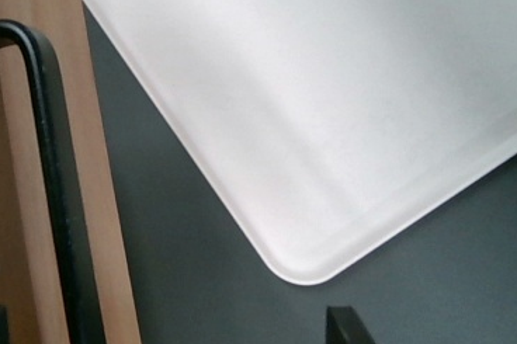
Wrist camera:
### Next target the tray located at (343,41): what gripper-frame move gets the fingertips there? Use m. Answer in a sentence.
To land the fingertips on the tray located at (343,41), translate the gripper 0.120 m right, 0.087 m up and 0.266 m forward.

